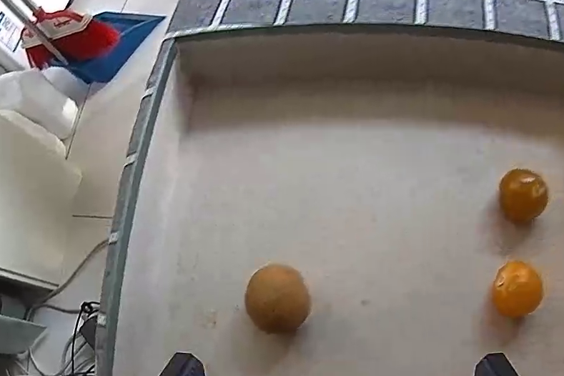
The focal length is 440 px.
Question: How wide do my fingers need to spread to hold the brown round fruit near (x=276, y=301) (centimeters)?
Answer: 2.5 cm

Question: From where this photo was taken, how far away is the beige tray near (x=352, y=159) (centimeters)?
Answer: 19.9 cm

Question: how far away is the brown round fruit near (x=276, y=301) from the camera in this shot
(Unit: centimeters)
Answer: 16.1 cm

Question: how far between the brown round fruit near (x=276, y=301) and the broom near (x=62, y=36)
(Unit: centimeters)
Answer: 95.3 cm

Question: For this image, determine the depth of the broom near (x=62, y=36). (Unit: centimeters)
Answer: 75.0 cm

